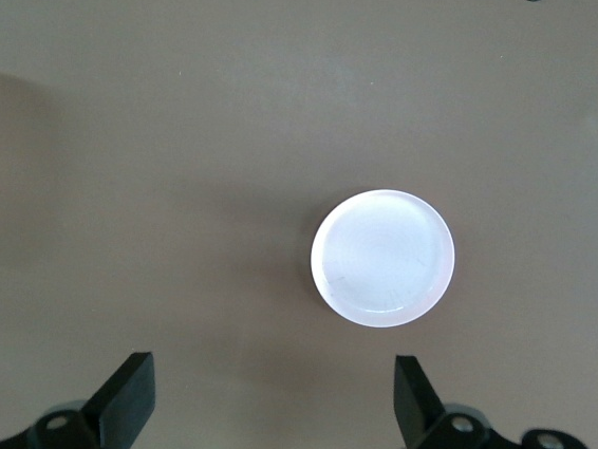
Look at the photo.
How far does the point at (31,192) lie from the point of view of this shot?
(a) 0.12 m
(b) 0.26 m
(c) 0.55 m
-> c
Estimate depth: the point at (200,361).
(a) 0.59 m
(b) 0.31 m
-> a
How far away from the viewer does the point at (455,93) sit?
(a) 0.17 m
(b) 0.10 m
(c) 0.50 m
(d) 0.29 m
-> c
I need the actual distance from the point at (395,294) to the point at (455,93), not the on-screen one.
(a) 0.39 m
(b) 0.27 m
-> b
